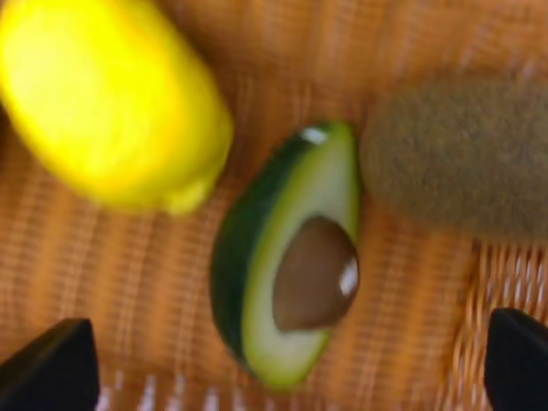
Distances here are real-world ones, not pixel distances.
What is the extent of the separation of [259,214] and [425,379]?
120 mm

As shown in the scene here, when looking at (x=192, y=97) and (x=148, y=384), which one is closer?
(x=192, y=97)

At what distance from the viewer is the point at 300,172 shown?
18.7 cm

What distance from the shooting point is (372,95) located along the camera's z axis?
23.0 cm

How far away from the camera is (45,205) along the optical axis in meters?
0.226

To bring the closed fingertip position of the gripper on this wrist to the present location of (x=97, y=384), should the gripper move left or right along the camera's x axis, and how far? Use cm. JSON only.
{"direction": "left", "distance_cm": 4.3}

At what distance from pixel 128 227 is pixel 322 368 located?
0.351 ft

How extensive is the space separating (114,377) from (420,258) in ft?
0.467

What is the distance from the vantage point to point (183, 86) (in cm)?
17.0

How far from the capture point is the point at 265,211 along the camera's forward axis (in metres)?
0.180

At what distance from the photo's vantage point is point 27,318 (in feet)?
0.746

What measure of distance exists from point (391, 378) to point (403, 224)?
0.070 metres

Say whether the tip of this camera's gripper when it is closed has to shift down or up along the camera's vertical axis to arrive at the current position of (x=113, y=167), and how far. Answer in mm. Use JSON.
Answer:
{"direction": "up", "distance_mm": 43}

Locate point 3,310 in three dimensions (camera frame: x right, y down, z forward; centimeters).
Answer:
(-11.7, 4.4, 22.6)

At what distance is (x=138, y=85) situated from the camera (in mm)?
165

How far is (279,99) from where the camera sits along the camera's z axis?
0.234m

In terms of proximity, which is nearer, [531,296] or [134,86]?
[134,86]

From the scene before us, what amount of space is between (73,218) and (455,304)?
17.3 cm

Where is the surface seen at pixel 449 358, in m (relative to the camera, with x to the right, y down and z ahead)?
(0.078, 0.068, 0.236)

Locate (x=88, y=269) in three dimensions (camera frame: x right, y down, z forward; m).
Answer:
(-0.081, 0.027, 0.228)

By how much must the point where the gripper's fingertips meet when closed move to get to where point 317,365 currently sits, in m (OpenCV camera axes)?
(0.016, 0.042, 0.117)

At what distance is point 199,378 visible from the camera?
0.227m

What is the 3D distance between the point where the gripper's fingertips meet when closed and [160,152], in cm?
7.8

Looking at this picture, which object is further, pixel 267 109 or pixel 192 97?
pixel 267 109

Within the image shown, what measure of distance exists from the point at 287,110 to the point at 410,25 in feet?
0.229
